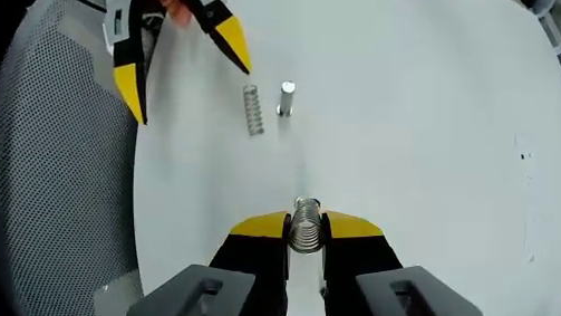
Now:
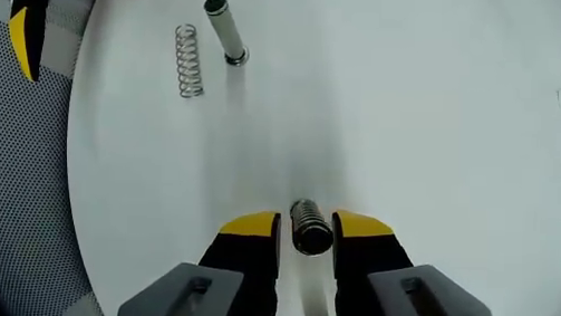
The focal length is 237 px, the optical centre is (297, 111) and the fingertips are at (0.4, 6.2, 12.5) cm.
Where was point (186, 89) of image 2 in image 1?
[252, 129]
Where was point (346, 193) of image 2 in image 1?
[348, 205]
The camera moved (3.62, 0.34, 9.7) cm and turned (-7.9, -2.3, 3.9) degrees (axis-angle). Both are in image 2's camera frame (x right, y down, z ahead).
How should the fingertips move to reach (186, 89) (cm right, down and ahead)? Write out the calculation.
In image 1: (252, 129)
Lens distortion: too large to triangulate
Depth ≈ 14.6 cm
Right of the camera ≈ -7.4 cm
Down from the camera ≈ -1.5 cm
Offset = (right, down, depth) - fingertips = (-7.4, -1.5, 14.6) - (0.4, 6.2, 12.5) = (-7.8, -7.7, 2.1) cm
Is that point where the fingertips would close? no
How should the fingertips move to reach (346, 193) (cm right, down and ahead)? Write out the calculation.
In image 1: (348, 205)
Lens distortion: too large to triangulate
Depth ≈ 13.5 cm
Right of the camera ≈ 2.9 cm
Down from the camera ≈ 5.0 cm
Offset = (right, down, depth) - fingertips = (2.9, 5.0, 13.5) - (0.4, 6.2, 12.5) = (2.5, -1.2, 1.0) cm
Is that point where the fingertips would close? maybe
